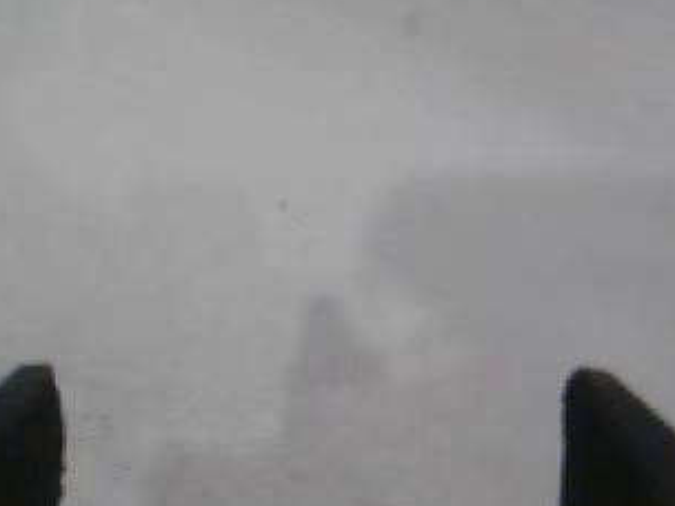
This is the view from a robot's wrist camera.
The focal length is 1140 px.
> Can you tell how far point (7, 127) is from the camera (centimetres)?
approx. 30 cm
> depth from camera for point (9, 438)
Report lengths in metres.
approx. 0.10 m
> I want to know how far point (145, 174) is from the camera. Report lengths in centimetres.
approx. 29 cm
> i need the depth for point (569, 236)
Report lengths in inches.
approx. 11 in
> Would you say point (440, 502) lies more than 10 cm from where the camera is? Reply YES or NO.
YES
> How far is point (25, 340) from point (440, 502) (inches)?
approx. 4 in
